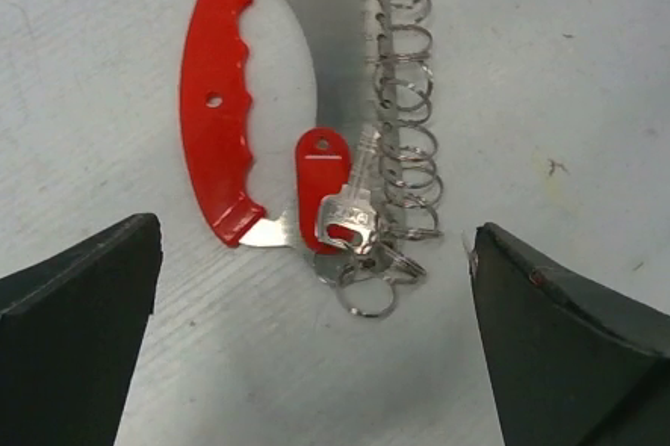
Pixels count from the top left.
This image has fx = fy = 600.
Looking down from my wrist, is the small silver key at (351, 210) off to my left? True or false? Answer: false
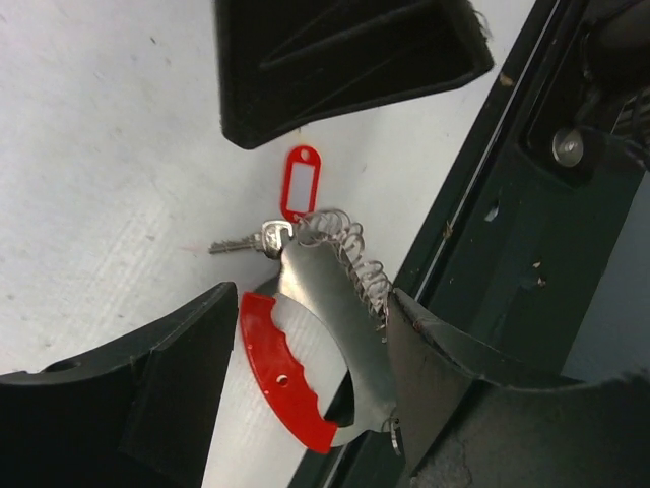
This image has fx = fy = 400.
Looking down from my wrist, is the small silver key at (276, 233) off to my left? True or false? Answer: true
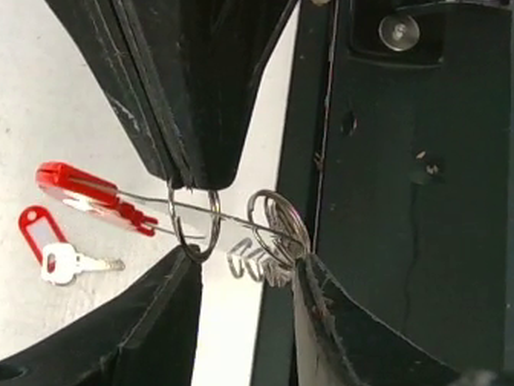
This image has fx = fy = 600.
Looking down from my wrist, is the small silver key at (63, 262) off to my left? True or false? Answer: true
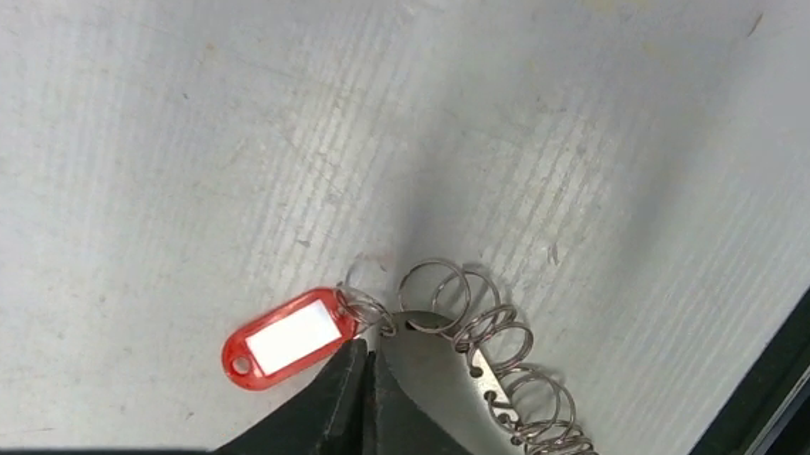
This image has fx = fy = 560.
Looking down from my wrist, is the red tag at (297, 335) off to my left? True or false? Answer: true
